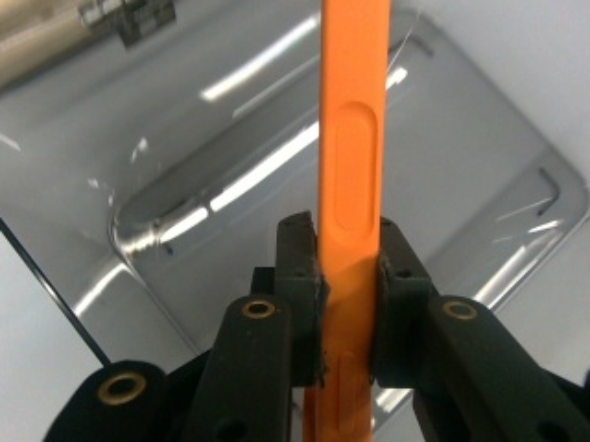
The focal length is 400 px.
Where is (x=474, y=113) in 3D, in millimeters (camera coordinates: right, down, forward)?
(106, -63, 233)

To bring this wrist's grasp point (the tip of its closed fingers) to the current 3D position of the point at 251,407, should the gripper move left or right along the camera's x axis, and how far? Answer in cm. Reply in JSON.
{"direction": "left", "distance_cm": 1.6}

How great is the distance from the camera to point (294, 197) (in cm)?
21.0

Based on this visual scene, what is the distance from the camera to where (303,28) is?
0.763ft

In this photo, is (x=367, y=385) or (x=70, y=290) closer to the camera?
(x=367, y=385)

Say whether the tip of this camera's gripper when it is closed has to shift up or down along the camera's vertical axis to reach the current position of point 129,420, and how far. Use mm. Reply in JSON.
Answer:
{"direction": "down", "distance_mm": 18}

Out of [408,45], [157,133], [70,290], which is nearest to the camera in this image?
[70,290]

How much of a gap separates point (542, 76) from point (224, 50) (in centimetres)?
19.5

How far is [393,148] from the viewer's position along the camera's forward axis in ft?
0.730

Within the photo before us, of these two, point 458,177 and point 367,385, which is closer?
point 367,385

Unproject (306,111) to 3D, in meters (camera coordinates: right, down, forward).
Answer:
(0.007, -0.061, 0.221)

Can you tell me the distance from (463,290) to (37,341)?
209 millimetres

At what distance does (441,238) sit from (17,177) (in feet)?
0.718

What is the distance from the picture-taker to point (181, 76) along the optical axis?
0.218m

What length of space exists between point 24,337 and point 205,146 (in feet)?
0.406

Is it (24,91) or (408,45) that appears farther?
(408,45)

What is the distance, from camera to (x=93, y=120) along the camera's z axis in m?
0.208

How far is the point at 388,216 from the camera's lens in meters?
0.213

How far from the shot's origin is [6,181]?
7.76 inches

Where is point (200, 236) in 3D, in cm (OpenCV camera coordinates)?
(-4.7, 0.8, 20.1)

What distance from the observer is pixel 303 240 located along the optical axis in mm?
95

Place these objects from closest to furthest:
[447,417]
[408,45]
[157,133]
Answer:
[447,417], [157,133], [408,45]

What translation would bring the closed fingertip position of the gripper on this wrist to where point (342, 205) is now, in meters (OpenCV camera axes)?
(-0.001, -0.011, -0.031)

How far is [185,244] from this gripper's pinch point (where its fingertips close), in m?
0.108

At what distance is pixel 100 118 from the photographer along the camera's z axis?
0.208 meters

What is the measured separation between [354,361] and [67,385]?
15.7 centimetres
